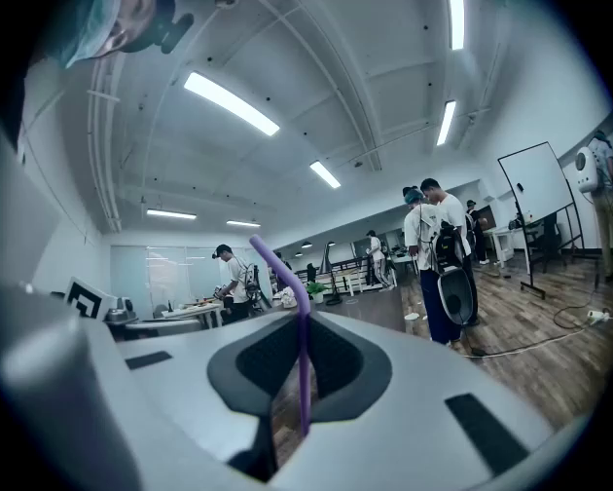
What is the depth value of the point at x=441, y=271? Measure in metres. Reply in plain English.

Seen from the camera, the point at x=441, y=271 lies at a depth of 0.927 m.

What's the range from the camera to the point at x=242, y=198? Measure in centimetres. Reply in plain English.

The estimated depth of the point at x=242, y=198 from the camera is 445.6 cm.

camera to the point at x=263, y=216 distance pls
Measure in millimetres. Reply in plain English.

The point at x=263, y=216 sits 5985 mm from the camera.

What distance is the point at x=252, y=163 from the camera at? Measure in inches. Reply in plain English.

The camera sees the point at x=252, y=163 at a depth of 121.9 in.

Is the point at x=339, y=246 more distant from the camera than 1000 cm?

No.

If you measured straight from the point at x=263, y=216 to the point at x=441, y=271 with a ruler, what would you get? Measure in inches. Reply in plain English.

The 3D distance between the point at x=263, y=216 and the point at x=441, y=271 comes to 236.4 in.

